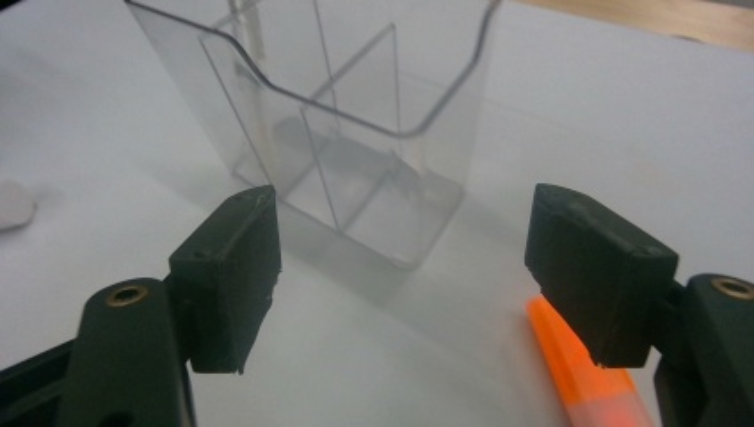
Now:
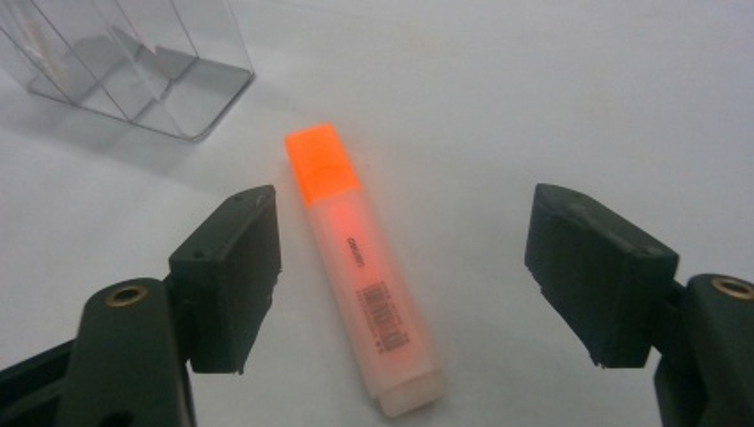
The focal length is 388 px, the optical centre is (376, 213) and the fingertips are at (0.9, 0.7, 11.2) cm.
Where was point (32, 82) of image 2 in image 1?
[239, 165]
